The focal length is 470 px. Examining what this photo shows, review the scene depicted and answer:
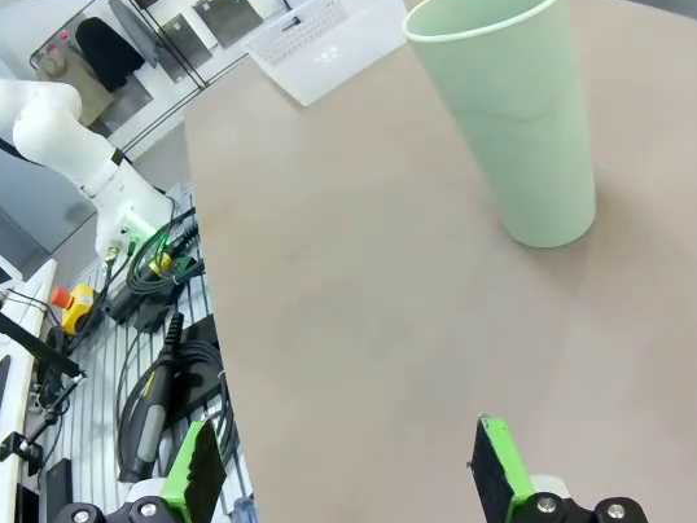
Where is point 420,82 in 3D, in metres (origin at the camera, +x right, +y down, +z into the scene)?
(0.083, -0.209, 0.517)

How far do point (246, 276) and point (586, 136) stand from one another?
0.31 metres

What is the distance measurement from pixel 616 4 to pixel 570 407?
1.644ft

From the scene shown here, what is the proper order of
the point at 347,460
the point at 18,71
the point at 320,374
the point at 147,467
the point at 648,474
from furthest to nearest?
the point at 18,71 → the point at 147,467 → the point at 320,374 → the point at 347,460 → the point at 648,474

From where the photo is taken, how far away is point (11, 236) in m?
3.84

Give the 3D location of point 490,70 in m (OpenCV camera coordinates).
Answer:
(0.064, -0.087, 0.195)

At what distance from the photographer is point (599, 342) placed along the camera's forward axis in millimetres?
233

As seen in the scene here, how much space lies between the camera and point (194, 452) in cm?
11.5

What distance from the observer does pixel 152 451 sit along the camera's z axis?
0.50 m

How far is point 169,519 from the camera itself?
82 millimetres

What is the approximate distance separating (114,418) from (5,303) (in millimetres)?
752

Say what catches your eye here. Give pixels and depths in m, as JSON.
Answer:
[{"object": "green cup", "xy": [511, 109], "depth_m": 0.210}]

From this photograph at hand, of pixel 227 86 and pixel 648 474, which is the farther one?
pixel 227 86

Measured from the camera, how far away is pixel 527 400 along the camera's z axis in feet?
0.77

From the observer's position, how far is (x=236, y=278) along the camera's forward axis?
17.17 inches

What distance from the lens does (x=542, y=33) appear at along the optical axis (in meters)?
0.18

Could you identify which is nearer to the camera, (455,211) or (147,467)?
(455,211)

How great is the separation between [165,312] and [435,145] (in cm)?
52.2
